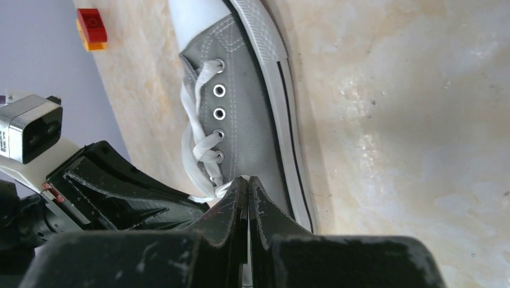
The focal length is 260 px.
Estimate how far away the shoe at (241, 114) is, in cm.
19.2
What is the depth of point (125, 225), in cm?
24.6
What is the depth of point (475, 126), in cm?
11.6
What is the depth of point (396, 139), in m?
0.14
